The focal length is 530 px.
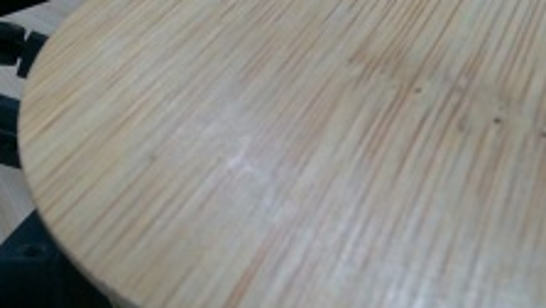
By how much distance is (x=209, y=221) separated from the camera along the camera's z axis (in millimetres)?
54

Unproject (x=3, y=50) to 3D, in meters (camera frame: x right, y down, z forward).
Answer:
(-0.119, -0.046, 0.234)

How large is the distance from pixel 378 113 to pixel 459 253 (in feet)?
0.07

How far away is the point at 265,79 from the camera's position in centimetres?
6.8

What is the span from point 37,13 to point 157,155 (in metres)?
0.44

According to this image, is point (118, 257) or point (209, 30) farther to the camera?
point (209, 30)

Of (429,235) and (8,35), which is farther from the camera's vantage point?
(8,35)

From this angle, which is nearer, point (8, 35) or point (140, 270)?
point (140, 270)

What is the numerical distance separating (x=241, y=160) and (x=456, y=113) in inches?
1.03

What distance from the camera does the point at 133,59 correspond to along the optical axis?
71 mm

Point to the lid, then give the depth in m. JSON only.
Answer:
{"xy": [346, 143], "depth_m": 0.061}

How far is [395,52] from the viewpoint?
0.07 meters

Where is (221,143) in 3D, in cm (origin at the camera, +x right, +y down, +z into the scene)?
(-0.6, -0.1, 6.1)

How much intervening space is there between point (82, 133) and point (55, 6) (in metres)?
0.44

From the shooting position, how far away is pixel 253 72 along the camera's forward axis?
2.71 inches

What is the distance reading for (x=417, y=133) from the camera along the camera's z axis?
0.06 m

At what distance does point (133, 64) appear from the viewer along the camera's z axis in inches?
2.77

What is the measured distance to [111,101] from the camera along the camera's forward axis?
0.07m
